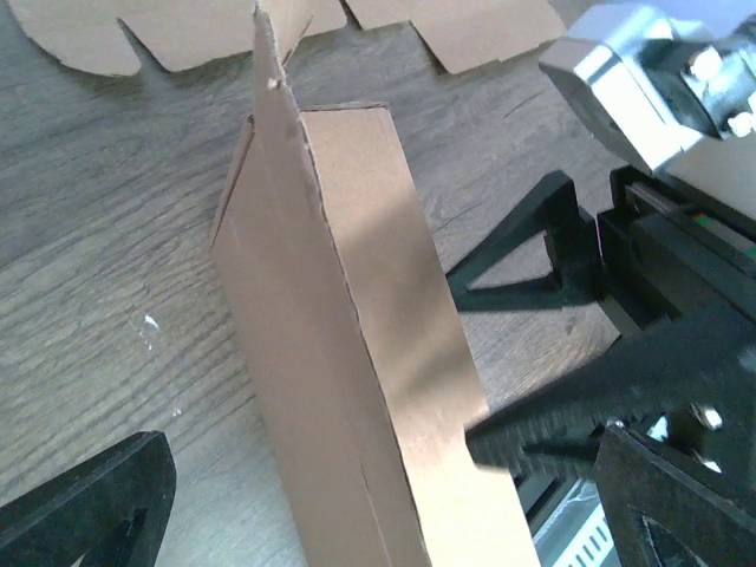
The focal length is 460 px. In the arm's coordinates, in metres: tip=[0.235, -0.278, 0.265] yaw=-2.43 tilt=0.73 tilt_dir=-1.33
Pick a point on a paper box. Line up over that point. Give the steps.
Paper box: pixel (350, 330)
Spot straight below the gripper: (251, 405)
Error right in the picture ≈ 0.012 m
Error up in the picture ≈ 0.033 m
Picture right, in the arm's axes = (cos(yaw), sin(yaw)) = (cos(-2.43), sin(-2.43)) = (-0.757, -0.653)
Picture up, in the arm's axes = (-sin(yaw), cos(yaw)) = (0.653, -0.757)
Move = error right * picture right + error up * picture up = 0.012 * (-0.757, -0.653) + 0.033 * (0.653, -0.757) = (0.012, -0.033) m
New position = tip + move = (0.235, -0.278) + (0.012, -0.033) = (0.247, -0.311) m
Length of the move = sqrt(0.012^2 + (-0.033)^2) = 0.035 m
Lined up already (within 0.02 m)? 0.035 >= 0.02, so no
